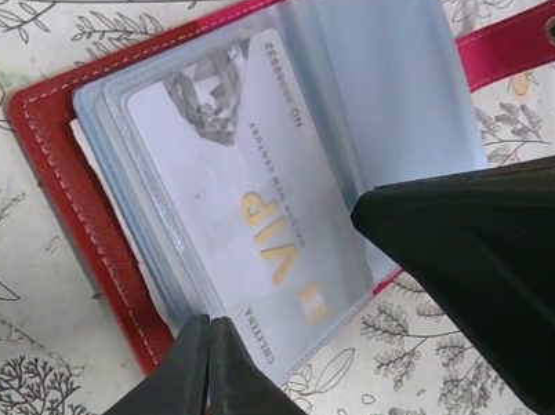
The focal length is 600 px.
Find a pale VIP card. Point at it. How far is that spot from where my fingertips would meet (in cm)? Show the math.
Where the fingertips would meet: at (211, 329), depth ≈ 14.9 cm
Pale VIP card: at (222, 123), depth ≈ 15.4 cm
Forward = object depth - fingertip depth = 15.4 - 14.9 = 0.5 cm
Right of the fingertips ≈ 0.3 cm
Down from the fingertips ≈ -5.3 cm
Distance = √(forward² + right² + down²) = √(0.5² + 0.3² + (-5.3)²) = 5.3 cm
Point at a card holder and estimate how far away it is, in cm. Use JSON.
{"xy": [352, 26], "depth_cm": 17.9}
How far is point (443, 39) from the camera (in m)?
0.201
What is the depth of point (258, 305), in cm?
16.2
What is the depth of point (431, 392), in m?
0.229
